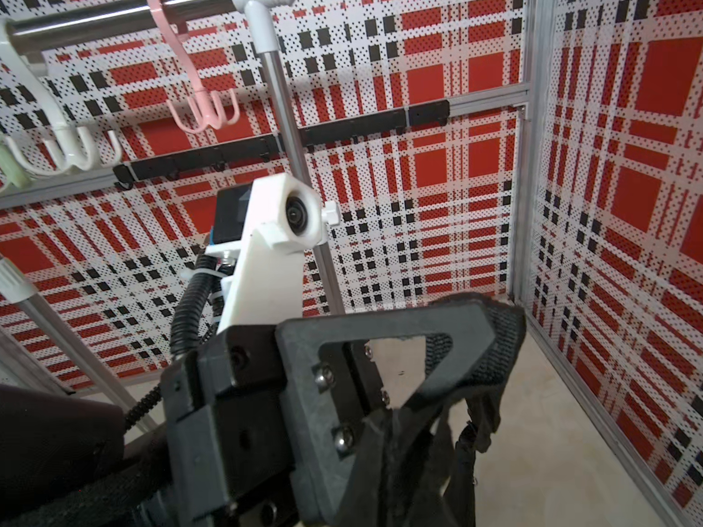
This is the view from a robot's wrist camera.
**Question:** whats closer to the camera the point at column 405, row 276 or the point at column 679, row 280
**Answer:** It looks like the point at column 679, row 280 is nearer.

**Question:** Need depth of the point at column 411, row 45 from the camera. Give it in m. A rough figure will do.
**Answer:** Somewhere near 0.53 m.

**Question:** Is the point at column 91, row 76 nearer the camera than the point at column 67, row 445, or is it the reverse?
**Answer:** The point at column 67, row 445 is closer to the camera.

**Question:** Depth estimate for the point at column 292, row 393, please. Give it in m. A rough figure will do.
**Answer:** Close to 0.12 m.

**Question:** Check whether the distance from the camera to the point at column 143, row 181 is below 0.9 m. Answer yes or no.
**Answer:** yes

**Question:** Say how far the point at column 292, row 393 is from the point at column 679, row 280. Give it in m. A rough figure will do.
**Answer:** Roughly 0.50 m in a straight line.

